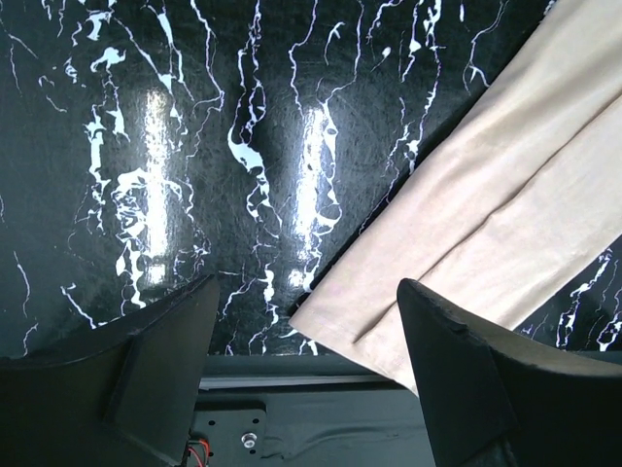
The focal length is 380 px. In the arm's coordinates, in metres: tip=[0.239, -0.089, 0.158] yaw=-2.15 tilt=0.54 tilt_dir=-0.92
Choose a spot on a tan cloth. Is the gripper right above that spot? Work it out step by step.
Tan cloth: pixel (510, 208)
Where the gripper would land: (270, 193)
Gap right in the image ≈ 0.207 m
Gap up in the image ≈ -0.020 m
Image right, in the arm's axes = (cos(yaw), sin(yaw)) = (cos(-2.15), sin(-2.15)) = (-0.547, -0.837)
Image up, in the arm's axes = (-sin(yaw), cos(yaw)) = (0.837, -0.547)
Move = gap right · image right + gap up · image up = 0.207 · (-0.547, -0.837) + (-0.020) · (0.837, -0.547) = (-0.130, -0.162) m
New position = tip + move = (0.239, -0.089) + (-0.130, -0.162) = (0.109, -0.251) m
Length of the move = √((-0.130)² + (-0.162)²) = 0.208 m
Lined up (within 0.02 m)? 0.208 ≥ 0.02, so no
